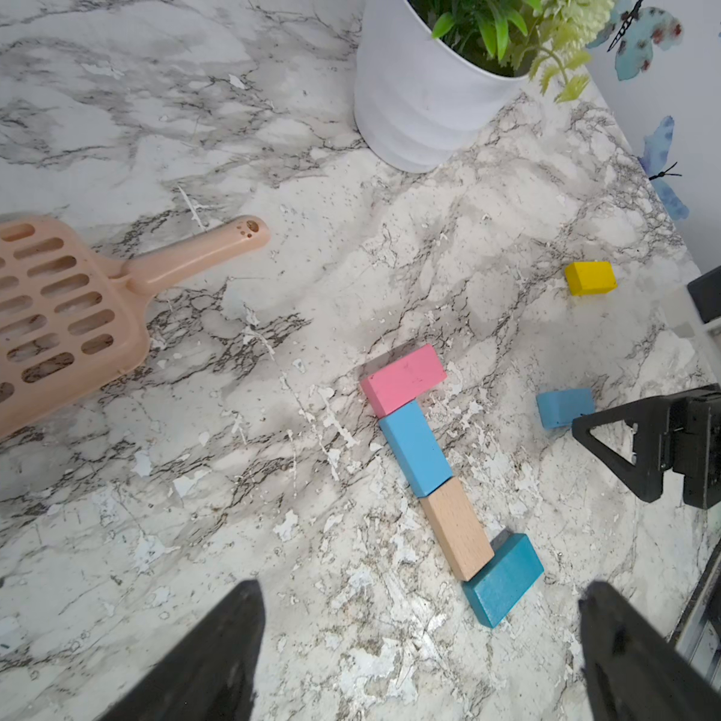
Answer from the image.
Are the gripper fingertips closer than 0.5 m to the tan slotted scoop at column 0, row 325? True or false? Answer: true
